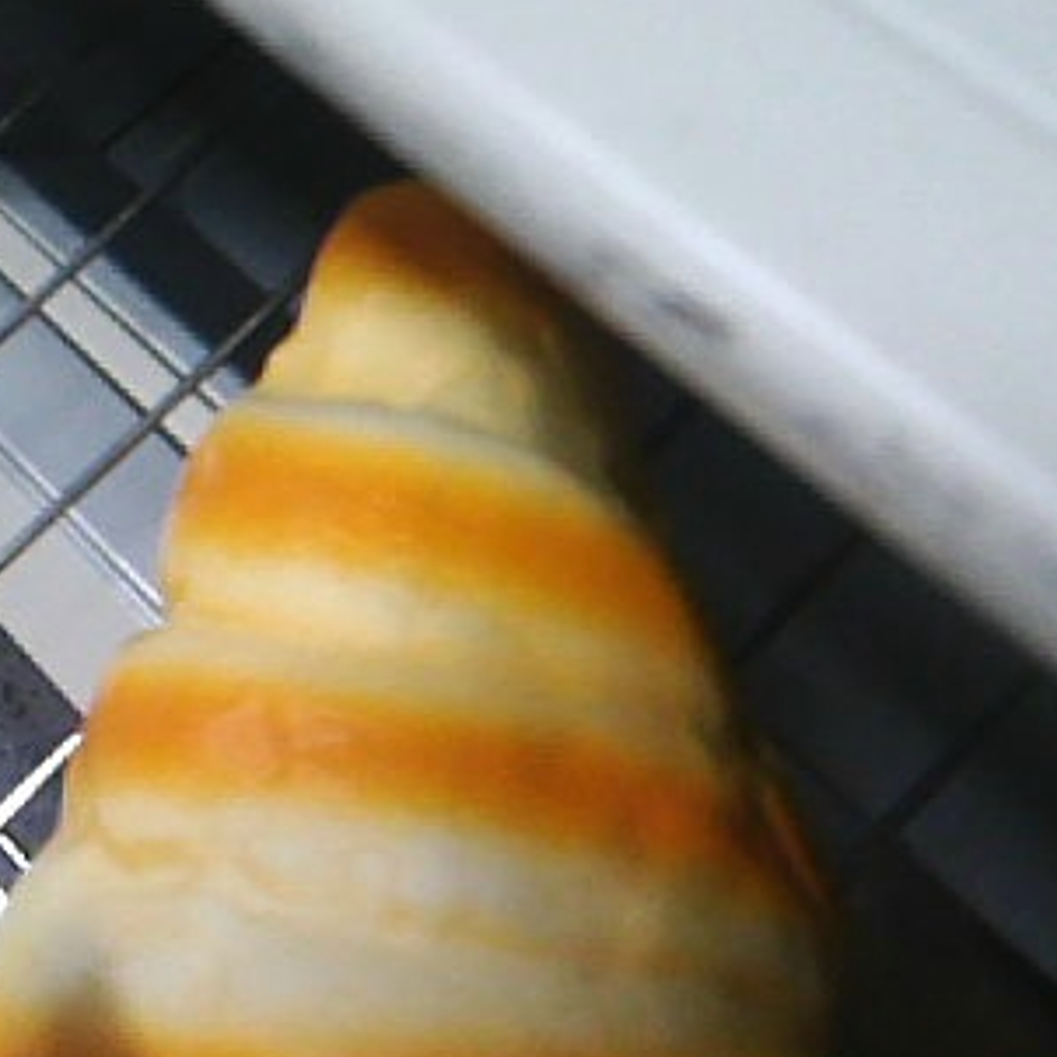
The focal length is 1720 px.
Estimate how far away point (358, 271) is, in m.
0.167
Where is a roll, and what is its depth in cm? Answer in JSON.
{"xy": [421, 813], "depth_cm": 13.0}
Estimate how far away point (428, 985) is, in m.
0.122
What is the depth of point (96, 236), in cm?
25.8
